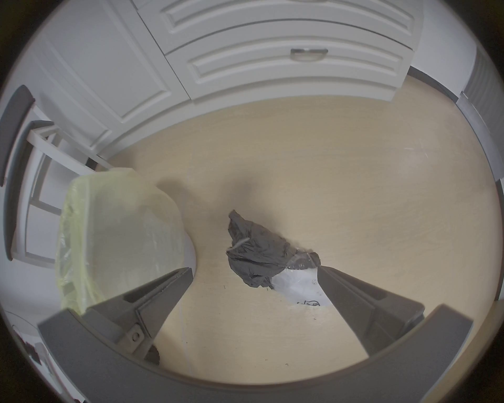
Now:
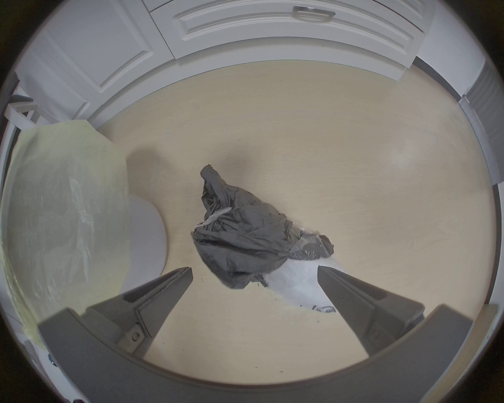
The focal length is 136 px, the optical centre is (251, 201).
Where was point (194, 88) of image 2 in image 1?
[209, 127]
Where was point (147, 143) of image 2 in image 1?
[173, 176]
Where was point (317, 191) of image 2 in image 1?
[310, 218]
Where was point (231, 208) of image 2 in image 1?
[249, 238]
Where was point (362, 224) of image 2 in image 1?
[348, 242]
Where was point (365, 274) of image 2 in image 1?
hidden
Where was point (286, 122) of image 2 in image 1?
[286, 161]
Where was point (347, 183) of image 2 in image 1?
[334, 210]
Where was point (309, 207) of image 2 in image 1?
[304, 231]
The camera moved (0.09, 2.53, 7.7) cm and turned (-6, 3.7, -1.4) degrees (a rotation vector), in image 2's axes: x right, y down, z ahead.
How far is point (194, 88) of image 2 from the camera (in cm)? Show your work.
In image 1: (209, 127)
Lens distortion: too large to triangulate
Depth ≈ 30.9 cm
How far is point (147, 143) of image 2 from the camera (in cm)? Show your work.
In image 1: (173, 176)
Lens distortion: too large to triangulate
Depth ≈ 28.5 cm
